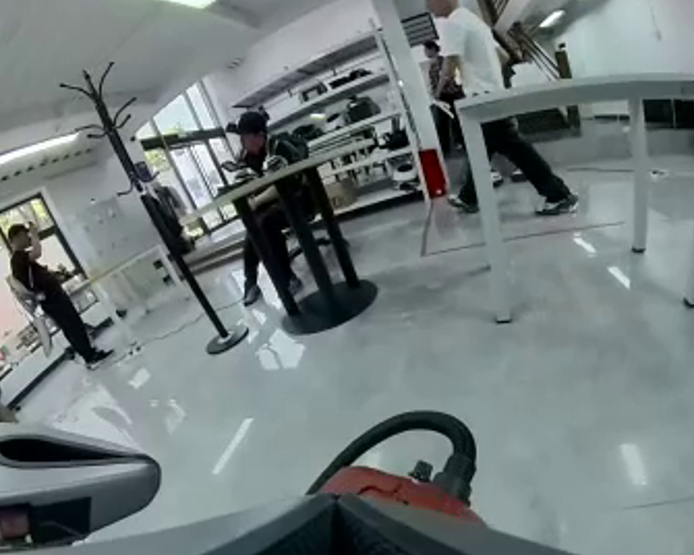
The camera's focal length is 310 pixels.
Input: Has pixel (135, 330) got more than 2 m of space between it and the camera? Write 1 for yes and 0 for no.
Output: 1
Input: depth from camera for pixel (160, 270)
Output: 5.48 m
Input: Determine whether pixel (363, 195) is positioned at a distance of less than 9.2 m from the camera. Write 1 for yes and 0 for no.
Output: 1
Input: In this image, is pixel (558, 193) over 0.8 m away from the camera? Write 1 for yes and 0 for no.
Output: 1
